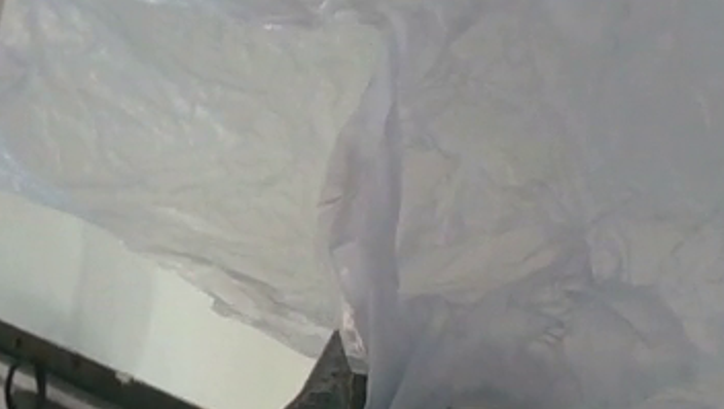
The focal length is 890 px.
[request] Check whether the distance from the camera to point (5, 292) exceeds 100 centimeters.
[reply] No
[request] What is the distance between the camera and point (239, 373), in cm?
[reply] 57.9
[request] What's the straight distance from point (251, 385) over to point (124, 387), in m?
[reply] 0.134
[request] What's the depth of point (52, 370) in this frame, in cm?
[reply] 70.8
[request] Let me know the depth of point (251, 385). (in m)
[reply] 0.570
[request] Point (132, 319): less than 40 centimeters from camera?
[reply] No
